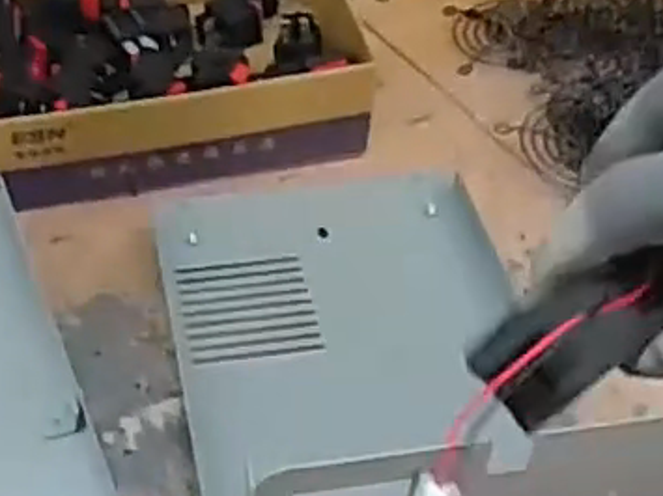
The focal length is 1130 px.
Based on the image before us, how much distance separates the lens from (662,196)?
27.7 cm

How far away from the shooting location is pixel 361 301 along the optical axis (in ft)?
1.72

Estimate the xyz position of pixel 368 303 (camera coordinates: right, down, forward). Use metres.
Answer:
(0.016, 0.025, 0.523)

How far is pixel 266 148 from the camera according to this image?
1.938ft

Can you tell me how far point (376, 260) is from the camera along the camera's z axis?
21.34 inches

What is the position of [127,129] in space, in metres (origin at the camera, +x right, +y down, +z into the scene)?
(-0.102, -0.059, 0.560)

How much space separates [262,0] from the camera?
672 mm

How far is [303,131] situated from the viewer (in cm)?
59.6

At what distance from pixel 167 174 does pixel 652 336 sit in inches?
12.94

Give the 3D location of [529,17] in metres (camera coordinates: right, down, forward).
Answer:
(0.117, -0.138, 0.706)

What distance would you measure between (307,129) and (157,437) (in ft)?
0.64

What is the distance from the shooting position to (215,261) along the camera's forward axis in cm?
53.7

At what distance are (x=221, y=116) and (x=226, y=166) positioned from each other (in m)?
0.03

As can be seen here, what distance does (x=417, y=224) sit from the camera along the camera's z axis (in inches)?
22.07

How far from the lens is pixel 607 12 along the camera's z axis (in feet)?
2.32

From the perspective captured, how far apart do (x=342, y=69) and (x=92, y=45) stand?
14.2 centimetres

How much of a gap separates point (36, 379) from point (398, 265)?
0.589 feet

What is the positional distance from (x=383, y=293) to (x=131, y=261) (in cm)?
12.7
